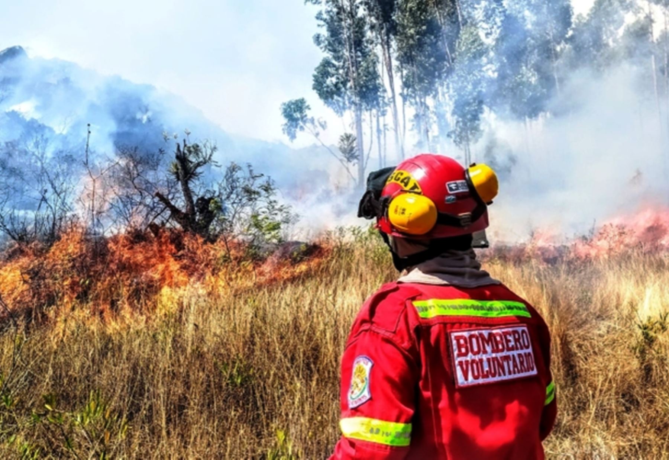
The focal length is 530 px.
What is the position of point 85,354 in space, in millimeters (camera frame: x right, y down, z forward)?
(-1859, 926, 3926)

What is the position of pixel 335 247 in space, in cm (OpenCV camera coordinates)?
(2, 26, 804)

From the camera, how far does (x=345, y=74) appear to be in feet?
69.1

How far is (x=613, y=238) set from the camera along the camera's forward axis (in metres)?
9.80

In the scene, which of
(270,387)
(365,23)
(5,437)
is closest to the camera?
(5,437)

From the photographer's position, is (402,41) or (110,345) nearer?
(110,345)

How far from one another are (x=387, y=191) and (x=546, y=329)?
64 cm

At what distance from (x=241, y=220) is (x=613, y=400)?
5.65 metres

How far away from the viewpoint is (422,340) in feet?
4.17

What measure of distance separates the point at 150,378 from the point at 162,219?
15.2ft

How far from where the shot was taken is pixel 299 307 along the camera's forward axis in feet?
14.6

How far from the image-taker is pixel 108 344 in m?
4.15

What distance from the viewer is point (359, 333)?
134 centimetres

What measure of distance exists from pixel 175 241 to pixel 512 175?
581 inches

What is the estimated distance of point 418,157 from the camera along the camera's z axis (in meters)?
1.58

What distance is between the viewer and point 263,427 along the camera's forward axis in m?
3.21

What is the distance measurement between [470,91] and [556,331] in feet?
55.0

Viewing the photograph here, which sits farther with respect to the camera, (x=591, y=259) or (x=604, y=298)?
(x=591, y=259)

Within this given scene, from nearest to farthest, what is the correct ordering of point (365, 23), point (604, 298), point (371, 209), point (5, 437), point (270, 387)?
point (371, 209), point (5, 437), point (270, 387), point (604, 298), point (365, 23)

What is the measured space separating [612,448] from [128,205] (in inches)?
274

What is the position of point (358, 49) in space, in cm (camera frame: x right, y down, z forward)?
(95, -713, 2083)

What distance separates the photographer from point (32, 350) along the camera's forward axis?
385cm

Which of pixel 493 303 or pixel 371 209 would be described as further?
pixel 371 209
